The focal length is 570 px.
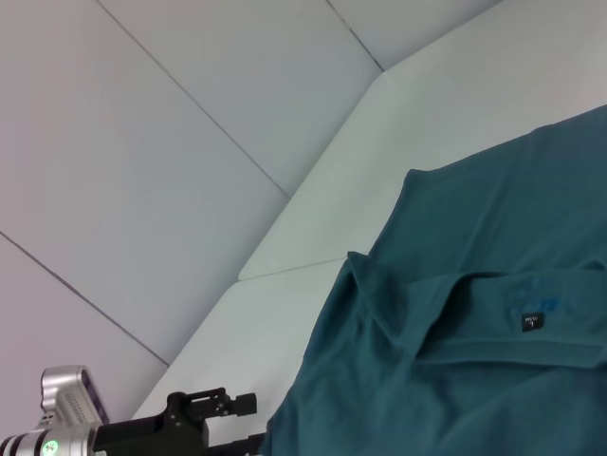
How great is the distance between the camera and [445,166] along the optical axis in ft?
2.269

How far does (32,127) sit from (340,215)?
1.566ft

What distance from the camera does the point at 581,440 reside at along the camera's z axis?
1.053ft

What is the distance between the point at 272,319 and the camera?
0.753 meters

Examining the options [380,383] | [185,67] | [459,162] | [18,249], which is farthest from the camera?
[185,67]

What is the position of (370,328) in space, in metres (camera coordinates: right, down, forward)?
(0.059, 0.094, 0.550)

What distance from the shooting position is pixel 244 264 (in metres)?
1.038

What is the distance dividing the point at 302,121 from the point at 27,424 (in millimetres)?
697

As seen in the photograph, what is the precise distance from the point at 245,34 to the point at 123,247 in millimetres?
446

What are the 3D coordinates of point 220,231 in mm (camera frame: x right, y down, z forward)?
(-158, 2, 1023)

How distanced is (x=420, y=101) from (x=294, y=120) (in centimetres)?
27.3

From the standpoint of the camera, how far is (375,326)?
1.785 feet

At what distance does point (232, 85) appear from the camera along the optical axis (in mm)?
1050

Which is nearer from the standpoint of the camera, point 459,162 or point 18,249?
point 459,162

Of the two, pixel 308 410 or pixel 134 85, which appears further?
pixel 134 85

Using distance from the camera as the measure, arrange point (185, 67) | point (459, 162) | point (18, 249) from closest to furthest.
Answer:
point (459, 162) → point (18, 249) → point (185, 67)

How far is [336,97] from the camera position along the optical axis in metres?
1.177

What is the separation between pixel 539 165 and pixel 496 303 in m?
0.181

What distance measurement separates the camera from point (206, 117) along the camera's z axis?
102.3cm

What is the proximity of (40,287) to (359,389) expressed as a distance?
0.575 m

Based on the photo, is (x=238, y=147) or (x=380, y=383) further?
(x=238, y=147)

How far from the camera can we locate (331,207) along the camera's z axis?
0.896m

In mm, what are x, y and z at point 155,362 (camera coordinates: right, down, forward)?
(-250, 214, 937)
